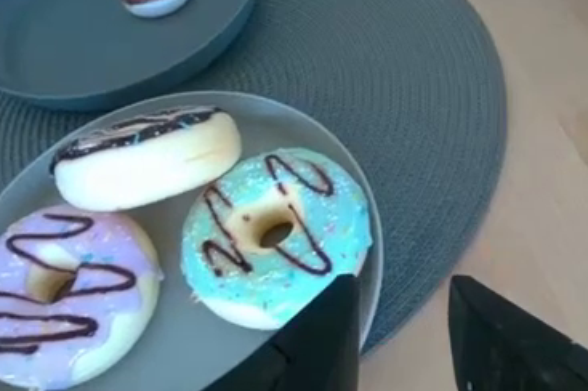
How far from the tips of my gripper is the pink donut at (61,290), in cm?
~18.4 cm
